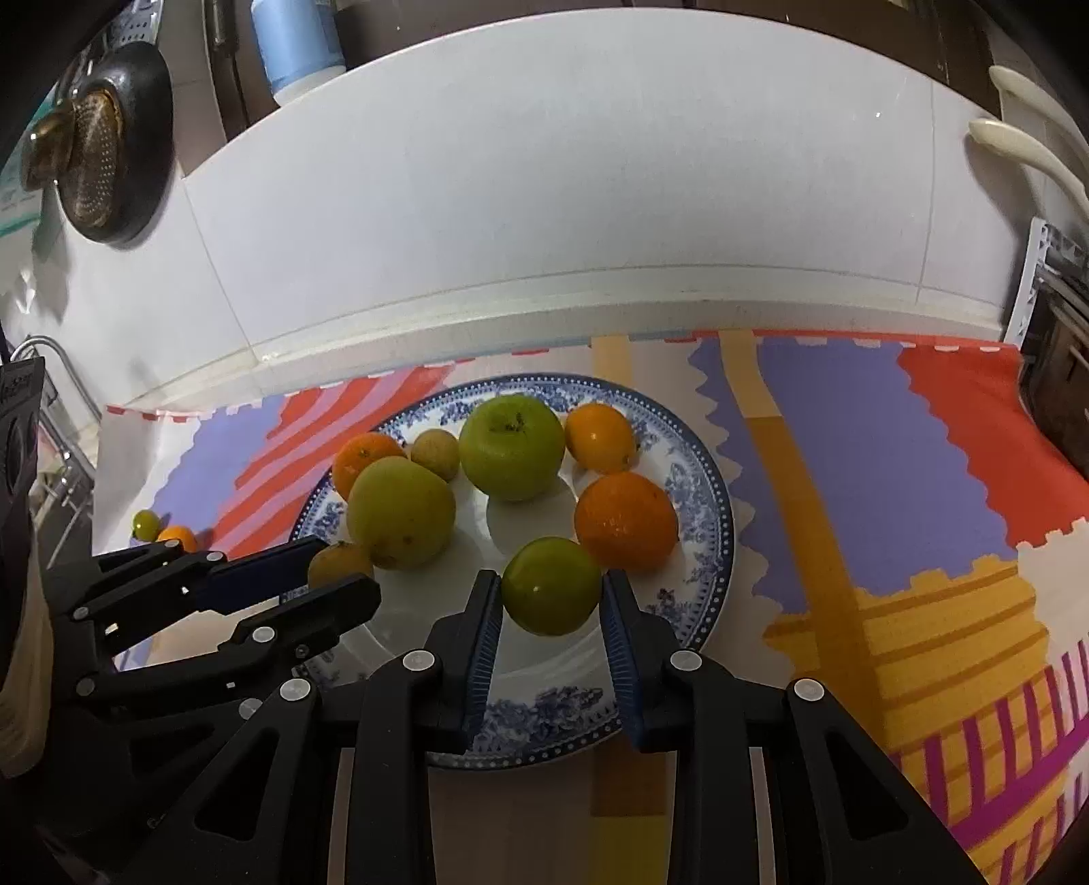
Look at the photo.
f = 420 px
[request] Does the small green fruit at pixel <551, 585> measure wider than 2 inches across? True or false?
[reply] False.
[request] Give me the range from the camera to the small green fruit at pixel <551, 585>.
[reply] 4 inches.
